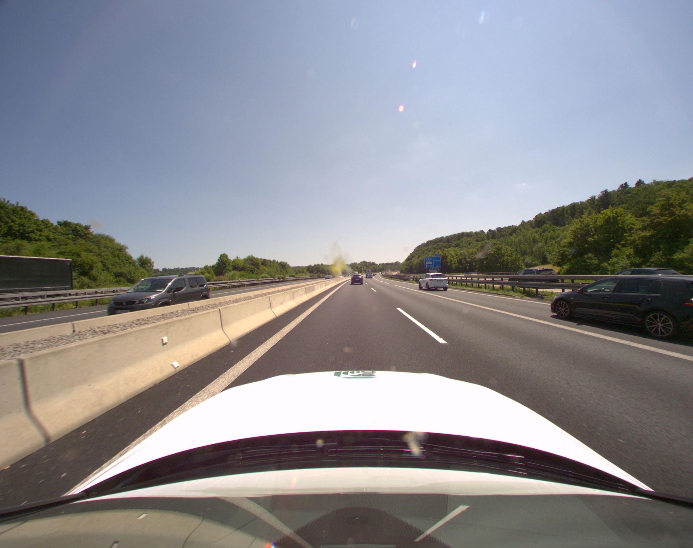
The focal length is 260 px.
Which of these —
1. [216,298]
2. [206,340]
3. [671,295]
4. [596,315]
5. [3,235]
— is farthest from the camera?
[3,235]

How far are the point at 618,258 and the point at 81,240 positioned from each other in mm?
79412

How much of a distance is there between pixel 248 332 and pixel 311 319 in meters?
2.38

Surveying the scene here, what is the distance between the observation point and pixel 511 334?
643cm

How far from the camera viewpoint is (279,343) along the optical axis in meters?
5.94

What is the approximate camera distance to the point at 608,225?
31741 millimetres

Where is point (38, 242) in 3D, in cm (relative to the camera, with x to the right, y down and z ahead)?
(-4052, -381, 3364)

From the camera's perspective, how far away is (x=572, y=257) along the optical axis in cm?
3637

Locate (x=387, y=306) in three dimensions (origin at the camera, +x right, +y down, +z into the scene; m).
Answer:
(1.76, 1.62, 12.47)

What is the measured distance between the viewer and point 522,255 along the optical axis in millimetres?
56098

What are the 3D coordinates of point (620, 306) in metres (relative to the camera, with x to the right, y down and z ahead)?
(6.98, 0.88, 6.71)

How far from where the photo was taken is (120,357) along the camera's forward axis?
3370 millimetres

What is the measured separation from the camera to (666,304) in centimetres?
580

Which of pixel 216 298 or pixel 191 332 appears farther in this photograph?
pixel 216 298

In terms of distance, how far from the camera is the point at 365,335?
6503 mm

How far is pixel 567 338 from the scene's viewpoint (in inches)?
237

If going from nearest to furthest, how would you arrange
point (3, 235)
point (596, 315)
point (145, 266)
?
point (596, 315) < point (3, 235) < point (145, 266)

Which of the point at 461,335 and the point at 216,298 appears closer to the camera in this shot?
the point at 461,335

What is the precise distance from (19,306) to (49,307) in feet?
12.7

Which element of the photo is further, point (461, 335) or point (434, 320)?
point (434, 320)

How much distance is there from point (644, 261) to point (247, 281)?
5144 centimetres

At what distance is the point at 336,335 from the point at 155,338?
12.2ft

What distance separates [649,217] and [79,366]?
41.8 metres
